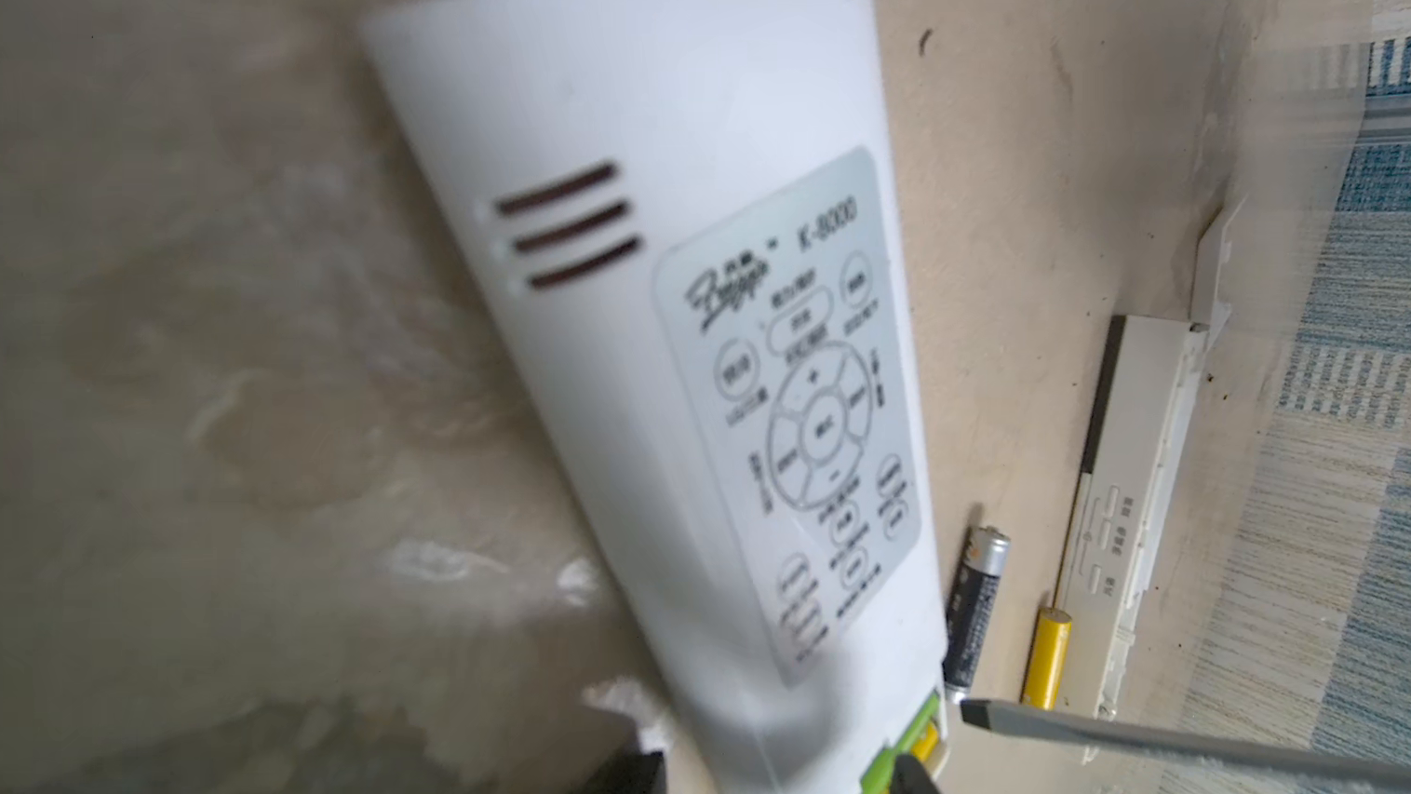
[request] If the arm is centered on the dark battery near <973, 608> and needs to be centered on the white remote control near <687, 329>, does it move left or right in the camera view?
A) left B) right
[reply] A
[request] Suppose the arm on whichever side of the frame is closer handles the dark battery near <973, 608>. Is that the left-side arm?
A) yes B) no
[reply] B
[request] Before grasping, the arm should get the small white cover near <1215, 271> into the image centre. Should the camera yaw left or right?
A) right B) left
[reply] A
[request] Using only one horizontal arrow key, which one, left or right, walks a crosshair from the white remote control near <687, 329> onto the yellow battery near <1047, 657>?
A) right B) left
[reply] A
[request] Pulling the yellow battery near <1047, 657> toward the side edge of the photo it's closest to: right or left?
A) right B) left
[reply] A
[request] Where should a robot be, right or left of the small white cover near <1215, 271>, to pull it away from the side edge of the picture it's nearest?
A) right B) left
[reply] B
